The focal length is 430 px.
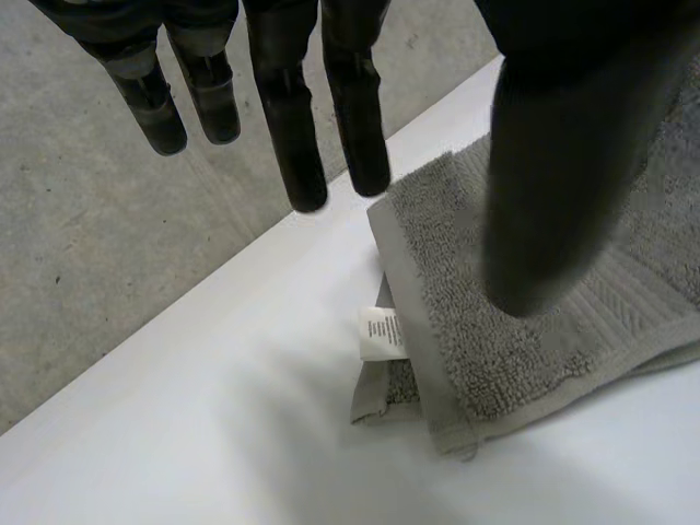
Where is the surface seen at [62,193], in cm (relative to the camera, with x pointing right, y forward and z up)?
(-31.7, 46.8, 8.1)

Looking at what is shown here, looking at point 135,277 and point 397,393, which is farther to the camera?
point 135,277

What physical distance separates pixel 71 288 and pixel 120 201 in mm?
112

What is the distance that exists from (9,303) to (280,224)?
0.315 metres

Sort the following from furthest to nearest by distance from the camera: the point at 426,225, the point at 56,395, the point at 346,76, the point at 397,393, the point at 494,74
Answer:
the point at 494,74, the point at 56,395, the point at 426,225, the point at 397,393, the point at 346,76

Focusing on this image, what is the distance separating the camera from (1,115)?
434mm

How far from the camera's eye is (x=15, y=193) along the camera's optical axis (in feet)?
1.464

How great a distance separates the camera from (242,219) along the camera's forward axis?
58.3 cm

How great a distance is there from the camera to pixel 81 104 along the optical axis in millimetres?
470

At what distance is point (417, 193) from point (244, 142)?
1.216ft

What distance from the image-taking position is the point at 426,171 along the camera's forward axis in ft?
0.928

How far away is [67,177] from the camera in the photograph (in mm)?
469

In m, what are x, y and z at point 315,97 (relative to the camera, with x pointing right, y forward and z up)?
(-0.052, 0.626, 0.246)

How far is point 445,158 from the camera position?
278 millimetres

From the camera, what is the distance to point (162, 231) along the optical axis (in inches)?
20.83

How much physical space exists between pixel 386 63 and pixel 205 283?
0.451 m

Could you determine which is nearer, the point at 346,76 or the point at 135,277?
the point at 346,76
